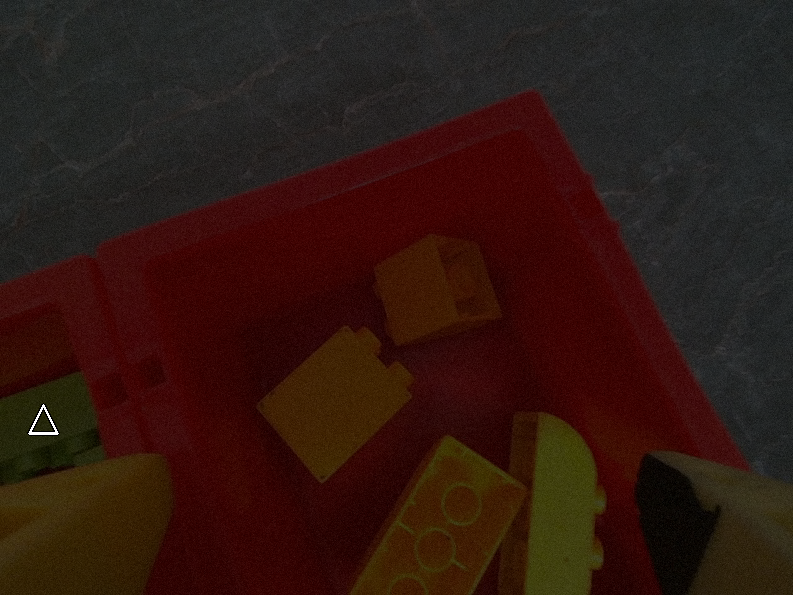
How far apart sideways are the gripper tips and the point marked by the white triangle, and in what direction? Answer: Left by 10.7 centimeters
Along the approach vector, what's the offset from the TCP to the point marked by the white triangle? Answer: Approximately 4.6 centimeters
